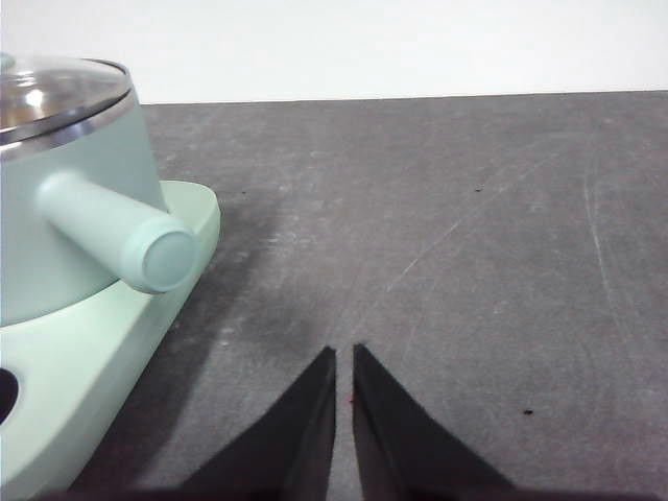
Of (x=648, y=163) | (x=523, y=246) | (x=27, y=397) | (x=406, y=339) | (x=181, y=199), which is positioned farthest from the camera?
(x=648, y=163)

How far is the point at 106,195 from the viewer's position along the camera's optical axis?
0.199 meters

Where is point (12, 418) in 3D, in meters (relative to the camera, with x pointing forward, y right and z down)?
(0.187, -0.132, 0.067)

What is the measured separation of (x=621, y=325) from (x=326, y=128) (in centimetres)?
41.3

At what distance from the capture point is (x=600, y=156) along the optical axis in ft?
1.595

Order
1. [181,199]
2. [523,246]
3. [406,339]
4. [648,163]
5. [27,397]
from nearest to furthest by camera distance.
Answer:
[27,397] < [406,339] < [181,199] < [523,246] < [648,163]

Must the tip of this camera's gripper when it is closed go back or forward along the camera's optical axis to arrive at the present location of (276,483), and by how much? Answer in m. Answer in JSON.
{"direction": "back", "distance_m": 0.056}

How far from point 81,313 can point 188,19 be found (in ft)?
1.798

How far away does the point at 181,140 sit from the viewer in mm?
587

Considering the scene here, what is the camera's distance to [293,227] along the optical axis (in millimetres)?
405

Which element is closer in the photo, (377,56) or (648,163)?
(648,163)

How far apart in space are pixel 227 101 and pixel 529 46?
1.426 ft

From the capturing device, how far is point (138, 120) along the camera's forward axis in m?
0.264

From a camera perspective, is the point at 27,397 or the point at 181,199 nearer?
the point at 27,397

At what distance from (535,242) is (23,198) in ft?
1.088

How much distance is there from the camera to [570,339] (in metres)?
0.281

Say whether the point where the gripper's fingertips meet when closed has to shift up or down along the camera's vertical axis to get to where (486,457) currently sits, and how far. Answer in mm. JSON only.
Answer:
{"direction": "down", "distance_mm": 69}

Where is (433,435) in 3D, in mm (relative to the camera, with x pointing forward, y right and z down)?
(79, 15, 31)

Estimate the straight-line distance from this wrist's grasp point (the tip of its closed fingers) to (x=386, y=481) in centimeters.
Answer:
4.7

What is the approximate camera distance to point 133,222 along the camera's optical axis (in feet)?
0.580

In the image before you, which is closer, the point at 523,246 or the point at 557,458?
the point at 557,458

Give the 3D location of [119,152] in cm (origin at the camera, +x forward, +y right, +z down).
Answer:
(24.4, -11.5, -5.0)

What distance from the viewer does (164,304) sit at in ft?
0.849

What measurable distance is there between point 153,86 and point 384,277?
551 mm

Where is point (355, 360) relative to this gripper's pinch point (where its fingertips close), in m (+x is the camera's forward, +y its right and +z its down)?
(-0.013, 0.002, -0.003)

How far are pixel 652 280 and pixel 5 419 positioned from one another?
374mm

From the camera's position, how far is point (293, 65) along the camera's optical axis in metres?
0.674
